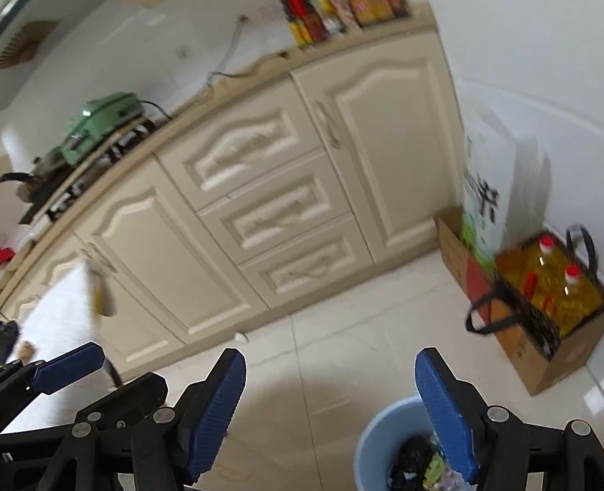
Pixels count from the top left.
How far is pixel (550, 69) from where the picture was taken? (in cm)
33.2 cm
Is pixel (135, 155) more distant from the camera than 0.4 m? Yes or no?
yes
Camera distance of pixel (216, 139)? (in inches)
29.1 in
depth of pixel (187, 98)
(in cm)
114.9 cm
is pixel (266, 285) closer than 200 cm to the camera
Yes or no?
yes
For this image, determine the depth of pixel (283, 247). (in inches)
37.8 in
